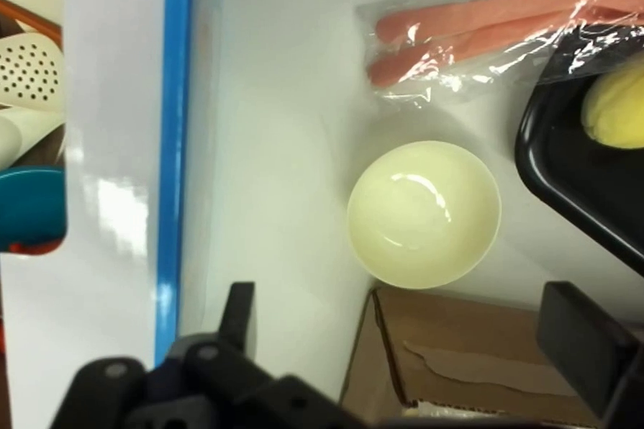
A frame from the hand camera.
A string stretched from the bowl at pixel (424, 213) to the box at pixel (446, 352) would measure 8 cm.
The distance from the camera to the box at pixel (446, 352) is 27 cm.
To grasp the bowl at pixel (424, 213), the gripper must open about 8 cm.
